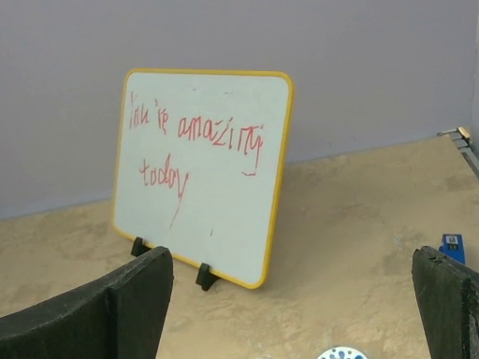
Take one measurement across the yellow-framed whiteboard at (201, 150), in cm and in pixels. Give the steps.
Actual size ≈ 27.7 cm
Edge pixels: (189, 263), (210, 70)
Size in the image = √((210 - 189)² + (263 - 70)²) = 194 px
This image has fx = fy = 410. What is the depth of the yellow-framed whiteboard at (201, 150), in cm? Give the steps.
Distance from the camera = focal length × actual size / size in the image = 410 × 27.7 / 194 = 58.5 cm
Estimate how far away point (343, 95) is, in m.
0.74
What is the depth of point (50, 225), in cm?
80.3
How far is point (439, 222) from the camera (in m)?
0.59
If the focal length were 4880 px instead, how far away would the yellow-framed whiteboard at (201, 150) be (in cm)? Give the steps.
Distance from the camera = focal length × actual size / size in the image = 4880 × 27.7 / 194 = 696.8 cm
